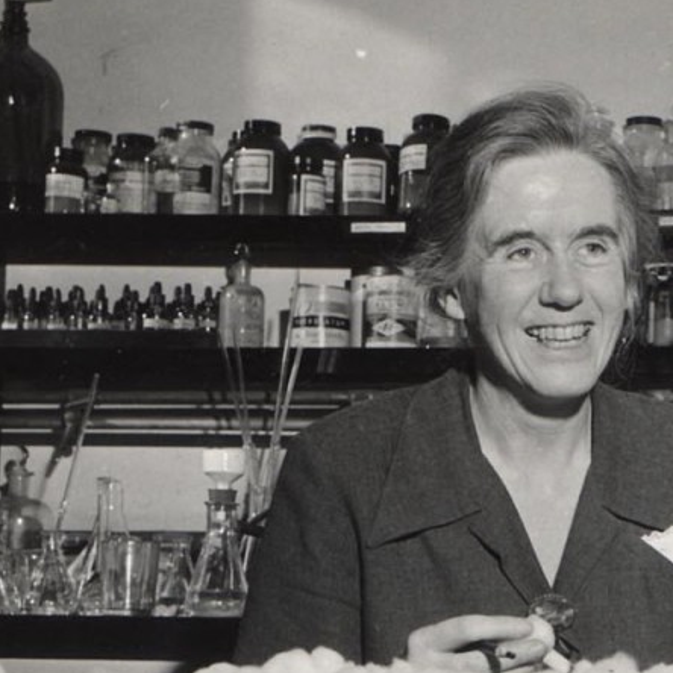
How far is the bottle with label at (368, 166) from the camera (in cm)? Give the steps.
Edge pixels: (368, 126), (363, 217)
Real size ≈ 16.9 cm
Size in pixels = sqrt((368 - 363)^2 + (217 - 126)^2) = 91 px
Focal length ≈ 1690 px
Distance from the camera = focal length * real size / size in pixels = 1690 * 16.9 / 91 = 313.9 cm
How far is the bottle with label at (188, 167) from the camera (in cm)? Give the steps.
Edge pixels: (188, 120), (188, 215)
Real size ≈ 17.9 cm
Size in pixels = 215 - 120 = 95 px
Distance from the camera = focal length * real size / size in pixels = 1690 * 17.9 / 95 = 318.4 cm
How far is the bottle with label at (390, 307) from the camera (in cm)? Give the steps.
Edge pixels: (386, 266), (386, 348)
Real size ≈ 14.9 cm
Size in pixels = 348 - 266 = 82 px
Distance from the camera = focal length * real size / size in pixels = 1690 * 14.9 / 82 = 307.1 cm
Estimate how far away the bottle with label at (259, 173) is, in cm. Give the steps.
Edge pixels: (261, 119), (258, 215)
Real size ≈ 18.1 cm
Size in pixels = sqrt((261 - 258)^2 + (215 - 119)^2) = 96 px
Distance from the camera = focal length * real size / size in pixels = 1690 * 18.1 / 96 = 318.6 cm
